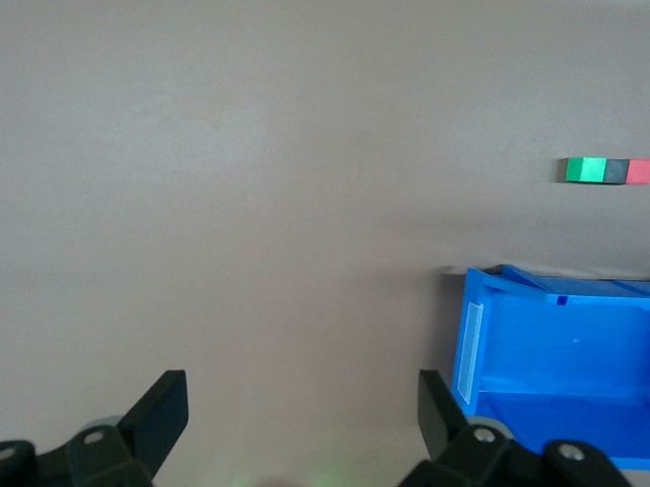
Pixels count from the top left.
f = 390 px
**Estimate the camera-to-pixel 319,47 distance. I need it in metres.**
0.564

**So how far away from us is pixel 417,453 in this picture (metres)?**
0.691

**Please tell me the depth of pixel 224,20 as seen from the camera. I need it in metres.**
0.557

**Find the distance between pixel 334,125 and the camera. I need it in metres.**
0.585

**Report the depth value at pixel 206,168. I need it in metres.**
0.598

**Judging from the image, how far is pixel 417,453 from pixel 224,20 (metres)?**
0.765

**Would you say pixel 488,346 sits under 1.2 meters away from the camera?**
Yes

